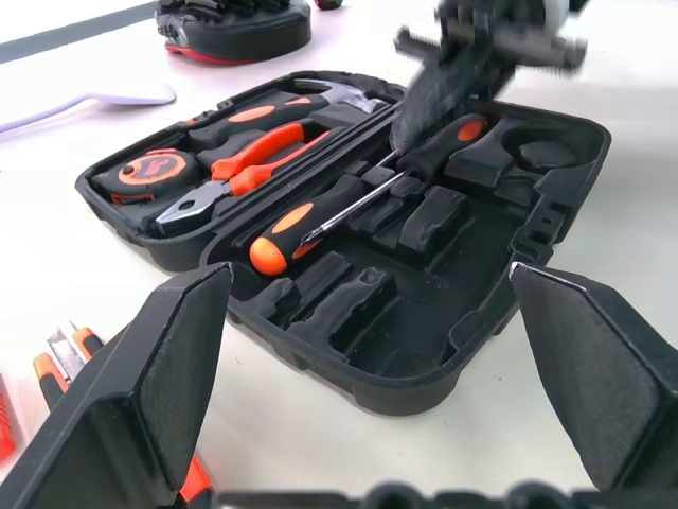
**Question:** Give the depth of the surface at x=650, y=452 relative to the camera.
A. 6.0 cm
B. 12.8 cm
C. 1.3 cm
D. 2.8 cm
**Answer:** A.

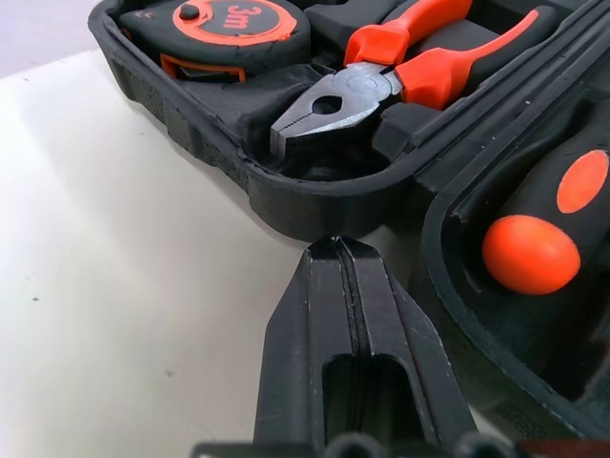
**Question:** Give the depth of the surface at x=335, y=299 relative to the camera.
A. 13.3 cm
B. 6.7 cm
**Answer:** B.

